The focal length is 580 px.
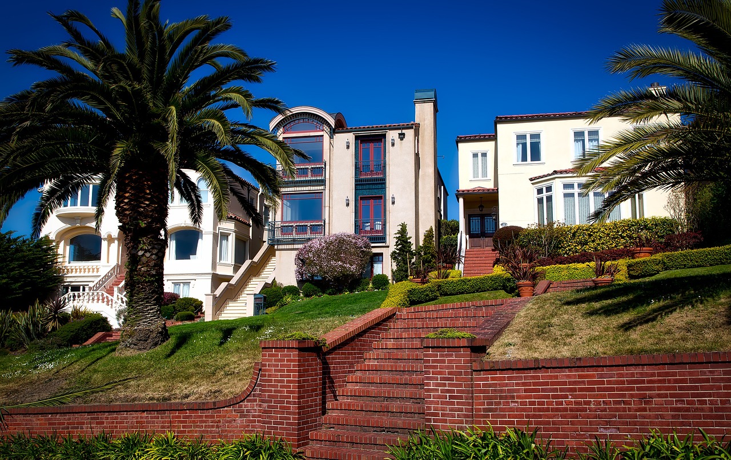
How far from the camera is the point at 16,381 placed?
13.4 m

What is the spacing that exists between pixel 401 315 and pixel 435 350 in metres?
5.06

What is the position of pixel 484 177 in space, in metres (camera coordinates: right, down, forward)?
(6.84, -3.05, 33.22)

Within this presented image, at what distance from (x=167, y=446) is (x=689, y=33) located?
11.3 metres

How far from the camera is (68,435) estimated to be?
10.2 meters

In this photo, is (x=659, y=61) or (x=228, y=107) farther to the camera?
(x=228, y=107)

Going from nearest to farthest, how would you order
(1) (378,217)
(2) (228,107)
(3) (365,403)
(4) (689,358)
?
(4) (689,358), (3) (365,403), (2) (228,107), (1) (378,217)

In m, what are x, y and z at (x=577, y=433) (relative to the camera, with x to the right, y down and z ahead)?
(2.67, 2.56, 7.25)

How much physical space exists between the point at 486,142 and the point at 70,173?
23361 mm

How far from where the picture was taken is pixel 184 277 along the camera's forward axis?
33594 millimetres

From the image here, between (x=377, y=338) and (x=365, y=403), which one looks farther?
(x=377, y=338)

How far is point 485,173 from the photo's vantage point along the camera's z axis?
33250 millimetres

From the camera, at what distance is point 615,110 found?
10.7 meters

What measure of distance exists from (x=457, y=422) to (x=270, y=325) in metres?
8.11

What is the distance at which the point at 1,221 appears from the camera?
1404 centimetres

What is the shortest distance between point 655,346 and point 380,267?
2377cm

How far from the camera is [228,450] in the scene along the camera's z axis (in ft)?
28.8

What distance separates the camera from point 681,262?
662 inches

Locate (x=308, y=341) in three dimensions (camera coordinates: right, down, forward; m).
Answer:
(-0.89, 1.76, 9.05)

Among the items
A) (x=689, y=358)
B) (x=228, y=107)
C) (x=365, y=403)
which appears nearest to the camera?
(x=689, y=358)

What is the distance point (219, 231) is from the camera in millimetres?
34969

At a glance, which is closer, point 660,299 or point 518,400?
point 518,400

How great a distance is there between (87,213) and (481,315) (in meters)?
30.7
